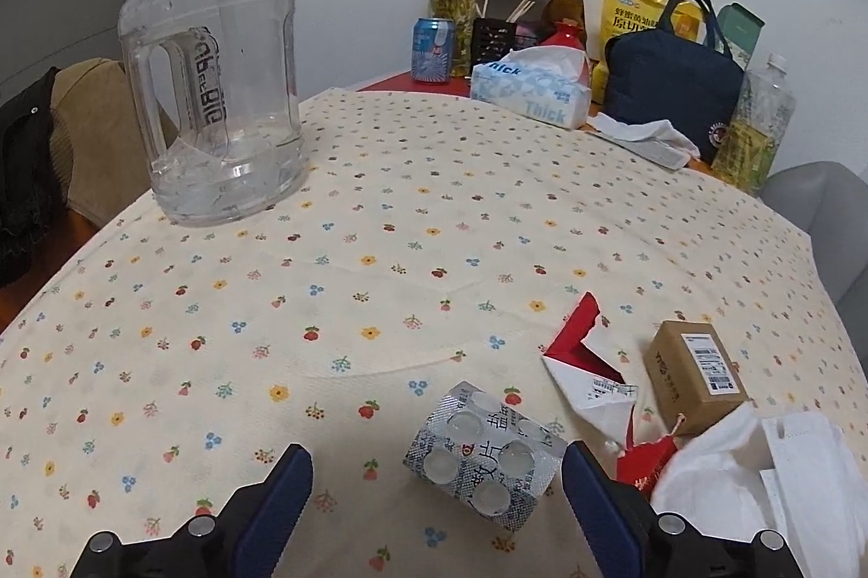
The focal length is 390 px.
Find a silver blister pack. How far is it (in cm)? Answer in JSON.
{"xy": [486, 457], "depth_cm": 10.7}
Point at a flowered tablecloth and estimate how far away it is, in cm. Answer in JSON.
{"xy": [341, 295], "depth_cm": 18.0}
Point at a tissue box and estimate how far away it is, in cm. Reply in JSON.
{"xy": [530, 89], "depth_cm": 37.0}
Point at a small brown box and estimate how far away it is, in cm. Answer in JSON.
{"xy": [693, 377], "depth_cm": 13.0}
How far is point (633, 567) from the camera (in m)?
0.062
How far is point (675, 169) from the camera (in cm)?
35.5
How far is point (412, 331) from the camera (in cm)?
16.9
